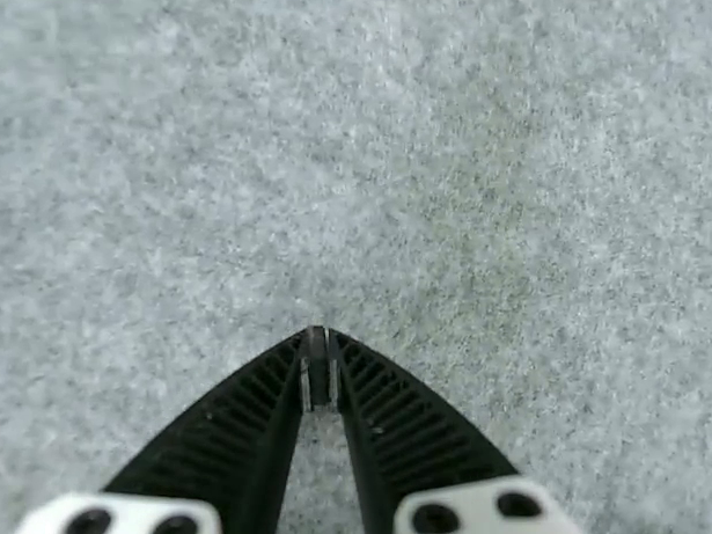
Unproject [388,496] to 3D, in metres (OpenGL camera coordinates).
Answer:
(0.005, -0.034, -0.080)

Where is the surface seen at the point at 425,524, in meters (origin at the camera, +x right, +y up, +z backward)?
(0.010, -0.036, -0.074)

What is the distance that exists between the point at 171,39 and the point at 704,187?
0.160m

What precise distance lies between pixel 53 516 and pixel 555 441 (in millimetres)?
127

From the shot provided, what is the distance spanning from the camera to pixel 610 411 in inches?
6.13

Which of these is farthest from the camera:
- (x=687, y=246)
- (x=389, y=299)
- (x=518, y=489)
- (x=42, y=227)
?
(x=687, y=246)

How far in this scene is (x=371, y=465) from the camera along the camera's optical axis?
0.284 ft

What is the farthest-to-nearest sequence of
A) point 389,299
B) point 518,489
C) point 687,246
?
point 687,246 → point 389,299 → point 518,489

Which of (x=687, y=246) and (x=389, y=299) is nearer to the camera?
(x=389, y=299)

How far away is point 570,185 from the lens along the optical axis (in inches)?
6.01

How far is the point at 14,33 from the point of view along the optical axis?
112 mm

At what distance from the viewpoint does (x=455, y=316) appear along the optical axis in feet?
0.469

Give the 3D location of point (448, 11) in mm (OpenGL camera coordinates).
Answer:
(25, 70, -143)

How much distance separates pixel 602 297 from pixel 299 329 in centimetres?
8.9

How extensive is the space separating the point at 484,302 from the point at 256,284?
62 millimetres

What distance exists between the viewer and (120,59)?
0.119 metres

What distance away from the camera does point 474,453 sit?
87 millimetres

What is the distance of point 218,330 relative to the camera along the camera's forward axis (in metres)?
0.125

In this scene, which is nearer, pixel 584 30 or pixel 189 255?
pixel 189 255

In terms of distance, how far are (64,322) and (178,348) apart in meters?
0.025

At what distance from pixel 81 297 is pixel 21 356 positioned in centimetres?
1.7

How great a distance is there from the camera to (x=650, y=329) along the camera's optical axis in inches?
6.25

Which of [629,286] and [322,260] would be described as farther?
[629,286]
